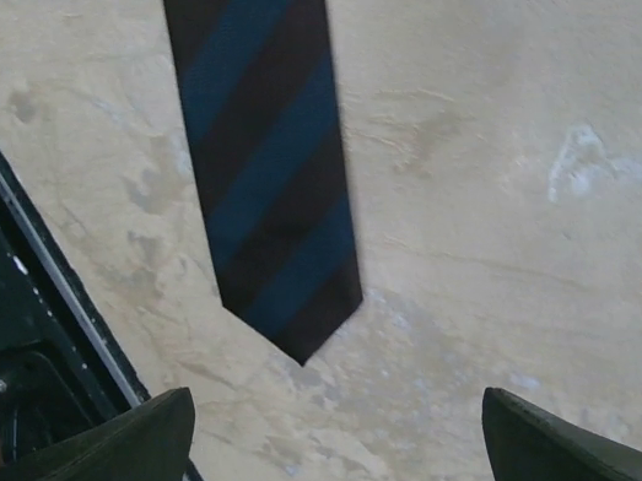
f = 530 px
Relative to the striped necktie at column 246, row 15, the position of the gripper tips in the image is lower.
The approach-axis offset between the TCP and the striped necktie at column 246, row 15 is 132 mm.
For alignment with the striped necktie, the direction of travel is left.
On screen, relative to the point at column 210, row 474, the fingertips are higher.
